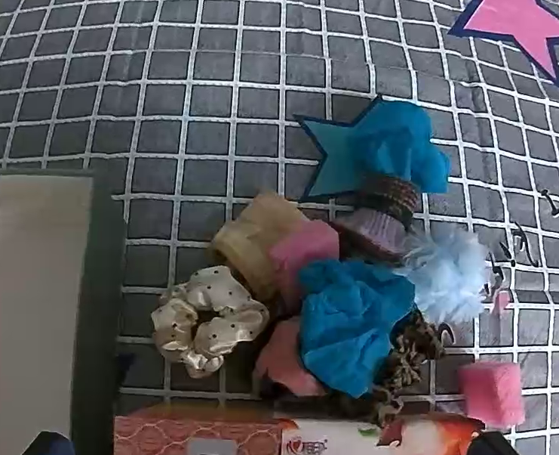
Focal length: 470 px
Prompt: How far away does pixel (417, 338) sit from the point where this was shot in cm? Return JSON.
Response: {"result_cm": 32.4}

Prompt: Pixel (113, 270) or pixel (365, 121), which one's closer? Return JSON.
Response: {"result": "pixel (113, 270)"}

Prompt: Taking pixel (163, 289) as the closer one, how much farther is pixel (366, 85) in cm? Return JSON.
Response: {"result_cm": 7.1}

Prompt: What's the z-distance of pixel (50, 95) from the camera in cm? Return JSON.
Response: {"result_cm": 38.4}

